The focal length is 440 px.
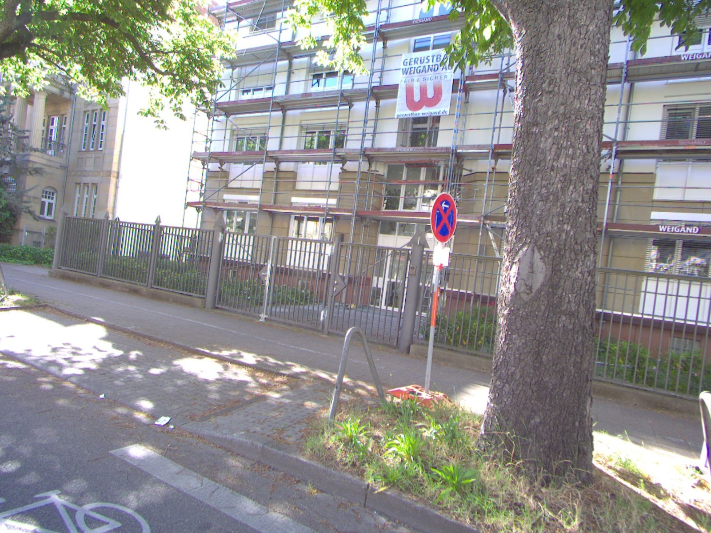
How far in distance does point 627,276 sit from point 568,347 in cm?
456

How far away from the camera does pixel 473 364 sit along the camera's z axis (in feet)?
25.3

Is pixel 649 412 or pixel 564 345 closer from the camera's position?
pixel 564 345

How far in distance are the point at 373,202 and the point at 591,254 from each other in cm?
1315

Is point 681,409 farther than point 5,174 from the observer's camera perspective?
No

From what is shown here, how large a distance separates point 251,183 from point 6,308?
37.8ft

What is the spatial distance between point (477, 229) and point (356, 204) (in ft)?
13.2

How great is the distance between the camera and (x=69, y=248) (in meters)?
14.5

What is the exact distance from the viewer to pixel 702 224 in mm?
11205

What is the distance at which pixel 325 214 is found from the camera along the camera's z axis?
15.3 m

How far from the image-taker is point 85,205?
24980 millimetres

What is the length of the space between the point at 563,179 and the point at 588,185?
19 cm

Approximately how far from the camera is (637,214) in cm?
1165

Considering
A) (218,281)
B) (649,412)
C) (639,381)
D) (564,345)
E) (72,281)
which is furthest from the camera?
(72,281)

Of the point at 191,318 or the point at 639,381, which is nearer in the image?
the point at 639,381

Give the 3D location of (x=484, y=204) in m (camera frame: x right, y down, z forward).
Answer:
(4.04, -1.87, 13.79)

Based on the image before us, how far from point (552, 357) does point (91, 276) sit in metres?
14.9

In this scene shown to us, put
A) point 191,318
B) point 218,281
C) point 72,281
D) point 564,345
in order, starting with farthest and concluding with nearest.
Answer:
1. point 72,281
2. point 218,281
3. point 191,318
4. point 564,345

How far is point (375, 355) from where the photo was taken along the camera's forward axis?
7.90 m

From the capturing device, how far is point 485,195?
45.2 ft

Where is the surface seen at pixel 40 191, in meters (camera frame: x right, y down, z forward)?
(-17.70, -4.05, 24.75)

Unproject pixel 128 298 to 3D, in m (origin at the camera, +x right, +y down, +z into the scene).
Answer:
(-6.11, 0.83, 11.75)

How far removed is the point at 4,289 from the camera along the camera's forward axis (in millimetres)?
10198
